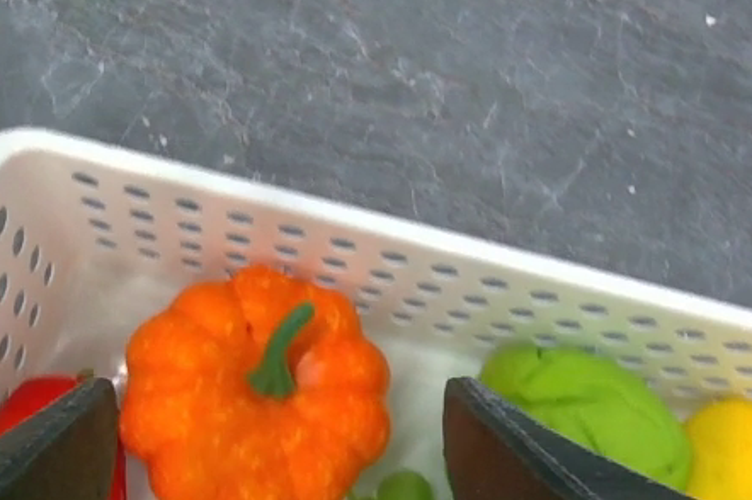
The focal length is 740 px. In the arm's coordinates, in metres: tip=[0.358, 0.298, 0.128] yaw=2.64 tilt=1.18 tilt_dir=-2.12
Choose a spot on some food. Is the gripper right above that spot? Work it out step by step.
Food: pixel (257, 375)
Where the gripper would land: (258, 427)
Offset right in the image ≈ -0.001 m
Offset up in the image ≈ 0.013 m
Image right, in the arm's axes = (cos(yaw), sin(yaw)) = (cos(2.64), sin(2.64)) = (-0.877, 0.481)
Image up, in the arm's axes = (-sin(yaw), cos(yaw)) = (-0.481, -0.877)
Move = offset right × image right + offset up × image up = -0.001 × (-0.877, 0.481) + 0.013 × (-0.481, -0.877) = (-0.005, -0.012) m
Goal = tip + move = (0.358, 0.298) + (-0.005, -0.012) = (0.353, 0.286) m
Length of the move = √((-0.005)² + (-0.012)²) = 0.013 m
Lined up (within 0.02 m)? 0.013 < 0.02, so yes
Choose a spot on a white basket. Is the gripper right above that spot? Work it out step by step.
White basket: pixel (82, 225)
Where the gripper would land: (258, 427)
Offset right in the image ≈ -0.055 m
Offset up in the image ≈ 0.065 m
Image right, in the arm's axes = (cos(yaw), sin(yaw)) = (cos(2.64), sin(2.64)) = (-0.877, 0.481)
Image up, in the arm's axes = (-sin(yaw), cos(yaw)) = (-0.481, -0.877)
Move = offset right × image right + offset up × image up = -0.055 × (-0.877, 0.481) + 0.065 × (-0.481, -0.877) = (0.017, -0.083) m
Goal = tip + move = (0.358, 0.298) + (0.017, -0.083) = (0.375, 0.215) m
Length of the move = √(0.017² + (-0.083)²) = 0.085 m
Lined up (within 0.02 m)? 0.085 ≥ 0.02, so no
